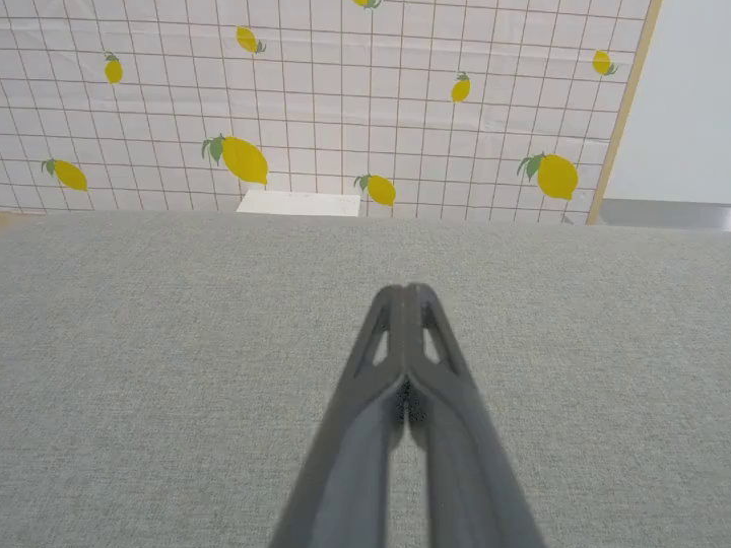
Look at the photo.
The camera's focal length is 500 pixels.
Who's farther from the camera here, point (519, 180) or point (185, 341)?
point (519, 180)
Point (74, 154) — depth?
around 0.96 meters
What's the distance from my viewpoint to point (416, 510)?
around 0.22 meters
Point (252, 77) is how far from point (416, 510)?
around 0.82 meters
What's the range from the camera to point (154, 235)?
around 0.43 meters
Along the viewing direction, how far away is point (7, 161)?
around 0.98 meters
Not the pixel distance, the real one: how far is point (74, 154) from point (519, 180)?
around 0.85 meters
